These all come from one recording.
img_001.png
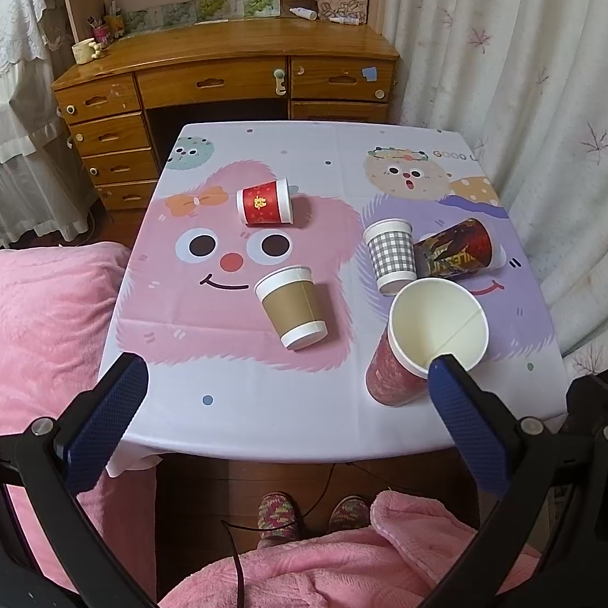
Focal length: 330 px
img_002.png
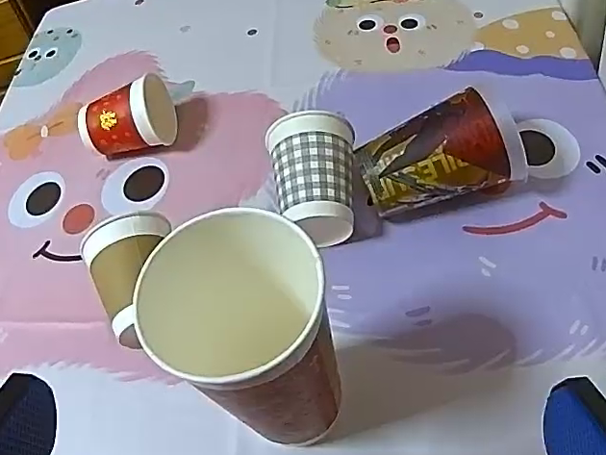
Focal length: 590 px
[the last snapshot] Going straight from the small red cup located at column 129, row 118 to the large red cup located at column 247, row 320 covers 306 mm.
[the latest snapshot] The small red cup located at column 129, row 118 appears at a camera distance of 530 mm.
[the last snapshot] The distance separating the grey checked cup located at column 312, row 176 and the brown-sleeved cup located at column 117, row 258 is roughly 159 mm.
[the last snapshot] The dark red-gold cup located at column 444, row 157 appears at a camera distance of 423 mm.
